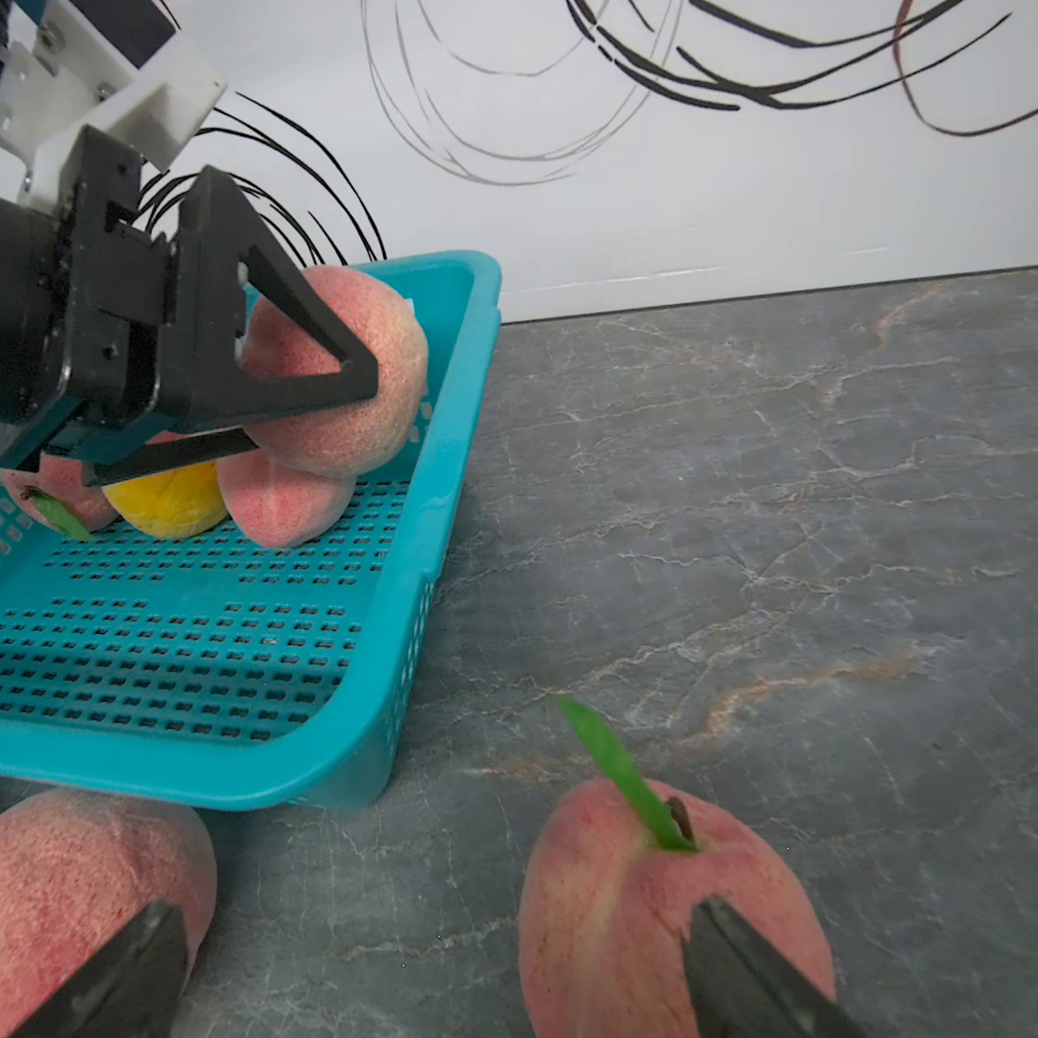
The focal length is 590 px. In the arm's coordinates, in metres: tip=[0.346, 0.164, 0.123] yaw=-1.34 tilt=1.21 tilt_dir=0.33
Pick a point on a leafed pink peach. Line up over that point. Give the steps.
Leafed pink peach: pixel (615, 916)
Going straight down, the gripper lands at: (519, 951)
Error right in the picture ≈ 0.025 m
Error up in the picture ≈ 0.002 m
Picture right, in the arm's axes = (cos(yaw), sin(yaw)) = (cos(-1.34), sin(-1.34)) = (0.229, -0.973)
Picture up, in the arm's axes = (-sin(yaw), cos(yaw)) = (0.973, 0.229)
Move = error right · picture right + error up · picture up = 0.025 · (0.229, -0.973) + 0.002 · (0.973, 0.229) = (0.008, -0.024) m
Target = tip + move = (0.346, 0.164) + (0.008, -0.024) = (0.354, 0.140) m
Distance to move = √(0.008² + (-0.024)²) = 0.025 m
Lined up to begin with (within 0.02 m)? 0.025 ≥ 0.02, so no
